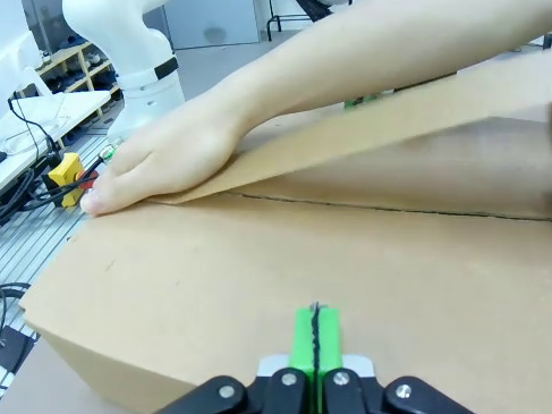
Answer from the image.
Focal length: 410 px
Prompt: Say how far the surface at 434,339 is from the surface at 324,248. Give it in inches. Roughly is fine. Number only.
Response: 3

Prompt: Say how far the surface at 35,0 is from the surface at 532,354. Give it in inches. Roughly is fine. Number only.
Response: 130

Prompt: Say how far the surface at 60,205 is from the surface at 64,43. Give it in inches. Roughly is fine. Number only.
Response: 104

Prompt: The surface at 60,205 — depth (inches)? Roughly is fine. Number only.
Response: 29

